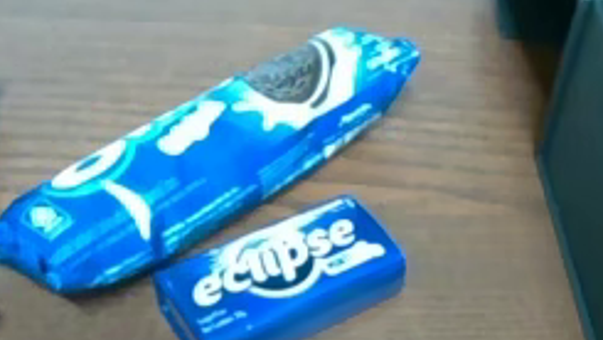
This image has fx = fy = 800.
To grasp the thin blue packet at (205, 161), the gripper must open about forty-two millimetres.
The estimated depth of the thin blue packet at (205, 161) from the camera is two hundred seventy-nine millimetres.
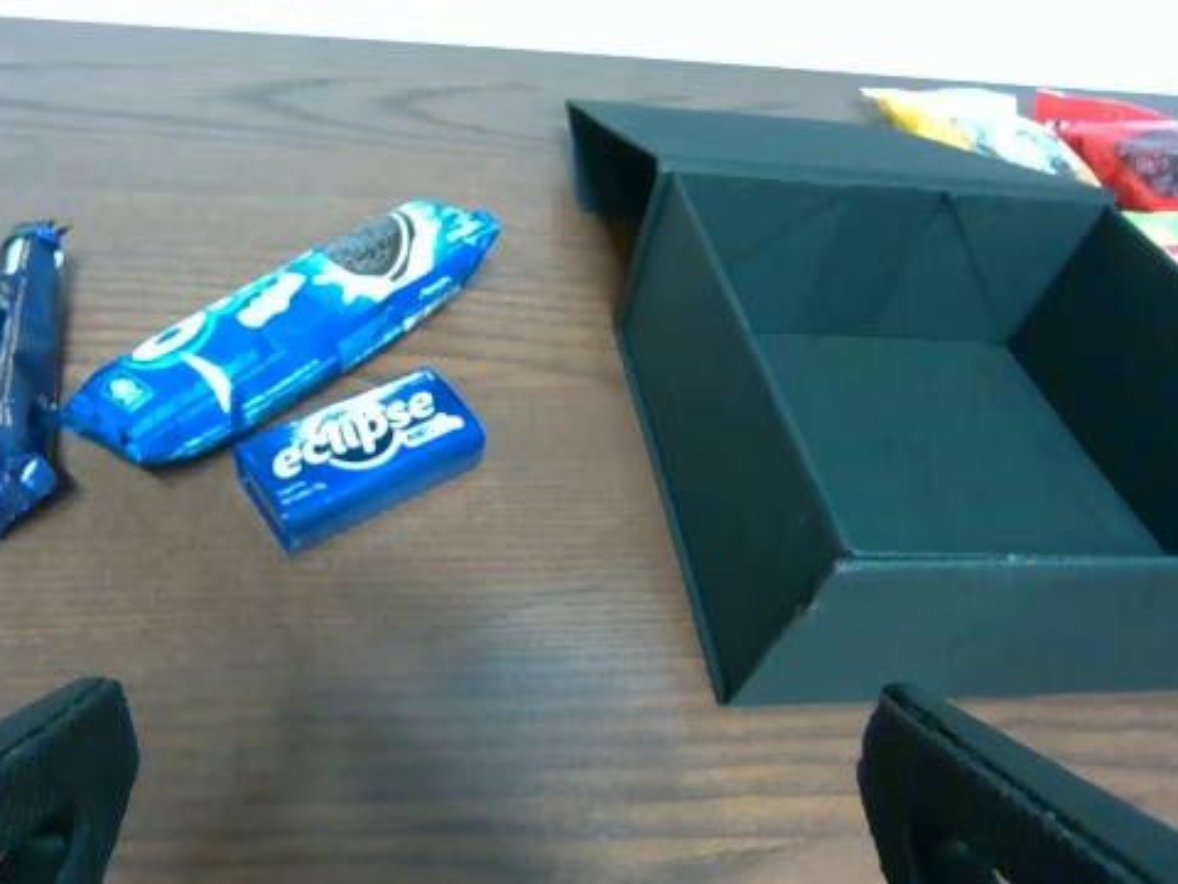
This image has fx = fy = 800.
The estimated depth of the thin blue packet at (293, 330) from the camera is two hundred eighty-one millimetres.
